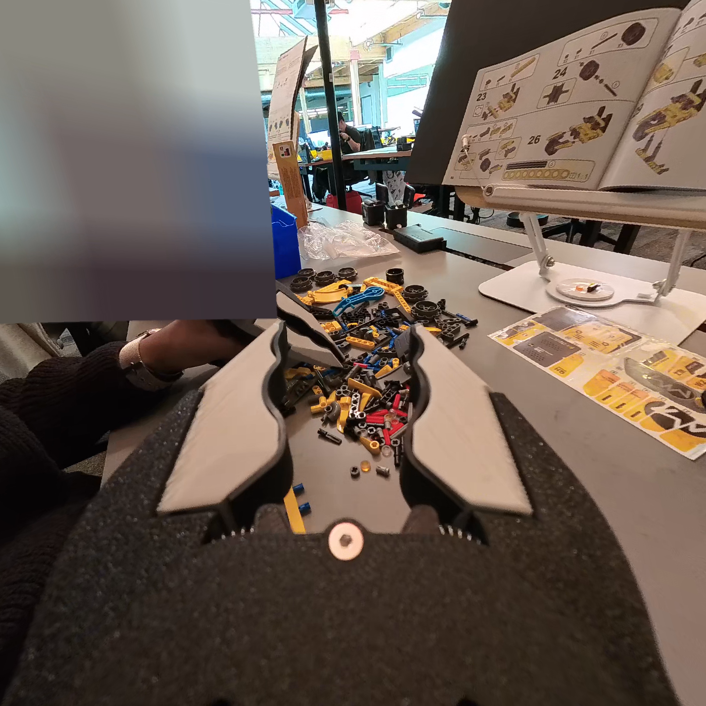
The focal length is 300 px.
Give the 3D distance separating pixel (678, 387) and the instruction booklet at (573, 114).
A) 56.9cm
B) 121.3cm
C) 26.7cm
C)
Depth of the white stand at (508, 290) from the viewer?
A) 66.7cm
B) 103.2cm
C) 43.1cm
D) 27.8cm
C)
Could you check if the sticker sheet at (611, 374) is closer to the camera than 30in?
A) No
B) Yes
B)
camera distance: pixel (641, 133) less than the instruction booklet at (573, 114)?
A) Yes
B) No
A)
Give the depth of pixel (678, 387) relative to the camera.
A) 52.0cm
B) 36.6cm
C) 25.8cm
C)
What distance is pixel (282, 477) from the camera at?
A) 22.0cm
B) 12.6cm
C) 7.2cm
C)
